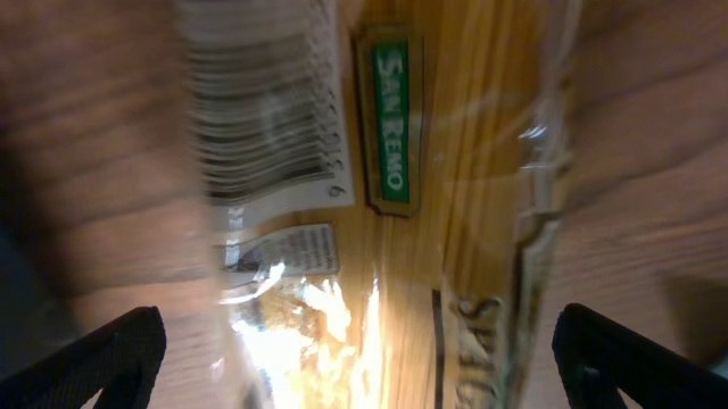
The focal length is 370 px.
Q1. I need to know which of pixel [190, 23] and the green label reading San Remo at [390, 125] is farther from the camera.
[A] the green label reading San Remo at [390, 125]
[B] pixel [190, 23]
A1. B

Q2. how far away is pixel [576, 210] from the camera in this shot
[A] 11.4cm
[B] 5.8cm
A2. A

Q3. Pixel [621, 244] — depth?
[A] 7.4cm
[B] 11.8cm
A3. B

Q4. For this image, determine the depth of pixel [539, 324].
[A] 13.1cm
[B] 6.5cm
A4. A

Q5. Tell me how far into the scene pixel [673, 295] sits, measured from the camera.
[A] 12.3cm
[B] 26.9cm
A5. A

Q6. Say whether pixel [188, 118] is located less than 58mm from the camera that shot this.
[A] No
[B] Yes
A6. A

